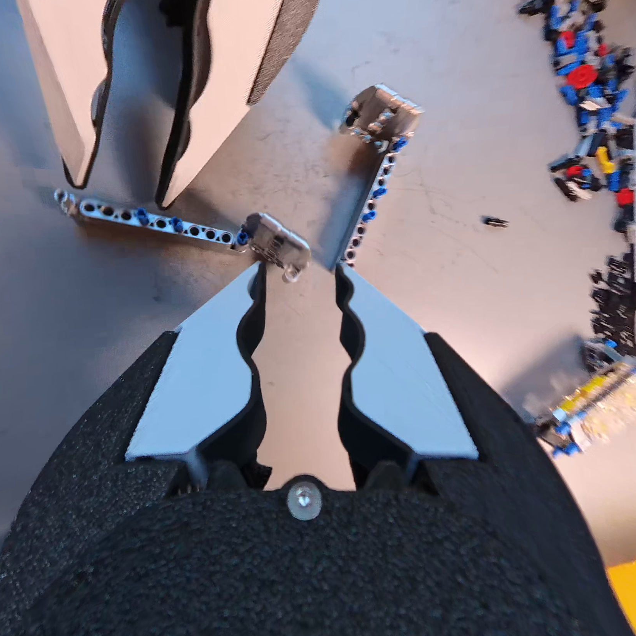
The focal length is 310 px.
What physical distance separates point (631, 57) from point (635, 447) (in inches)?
12.87

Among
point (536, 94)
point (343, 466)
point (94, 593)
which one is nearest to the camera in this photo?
point (94, 593)

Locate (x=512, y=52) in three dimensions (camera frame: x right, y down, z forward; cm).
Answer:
(14.2, -19.7, 22.6)

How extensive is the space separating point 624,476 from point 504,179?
26.7 centimetres

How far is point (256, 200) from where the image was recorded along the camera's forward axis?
17.8 centimetres

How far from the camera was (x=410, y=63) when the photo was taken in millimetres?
202

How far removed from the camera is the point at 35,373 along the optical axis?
0.15 m

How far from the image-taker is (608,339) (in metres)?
0.26

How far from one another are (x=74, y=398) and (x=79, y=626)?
0.15 meters

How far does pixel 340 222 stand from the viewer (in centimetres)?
19.5

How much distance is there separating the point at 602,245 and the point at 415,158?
181 millimetres

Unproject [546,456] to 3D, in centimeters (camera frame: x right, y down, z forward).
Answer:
(4.6, 2.7, 6.7)

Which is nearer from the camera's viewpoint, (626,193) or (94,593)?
(94,593)

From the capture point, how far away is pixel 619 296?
26.7 centimetres

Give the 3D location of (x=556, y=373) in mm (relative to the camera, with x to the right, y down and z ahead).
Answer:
(183, 42, 255)

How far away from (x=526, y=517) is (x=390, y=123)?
0.19m

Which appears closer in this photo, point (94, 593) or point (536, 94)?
point (94, 593)

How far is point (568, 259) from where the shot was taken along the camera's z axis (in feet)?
0.83

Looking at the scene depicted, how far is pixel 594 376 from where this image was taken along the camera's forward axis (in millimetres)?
255

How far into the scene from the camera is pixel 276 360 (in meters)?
0.19

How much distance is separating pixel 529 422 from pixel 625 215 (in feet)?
0.62

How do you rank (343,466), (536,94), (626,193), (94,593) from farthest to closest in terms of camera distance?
(626,193), (536,94), (343,466), (94,593)
